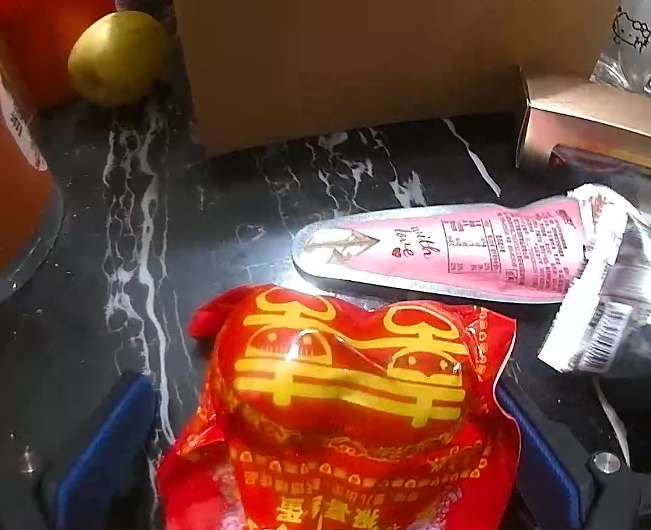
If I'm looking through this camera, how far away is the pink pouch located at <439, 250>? The pink pouch located at <439, 250> has a depth from the camera of 13.4 centimetres.
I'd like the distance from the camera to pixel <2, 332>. From the viewpoint of this photo, pixel <2, 332> is 11.7 centimetres away.
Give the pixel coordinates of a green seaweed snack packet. I can't see the green seaweed snack packet here.
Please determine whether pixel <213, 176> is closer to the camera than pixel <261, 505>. no
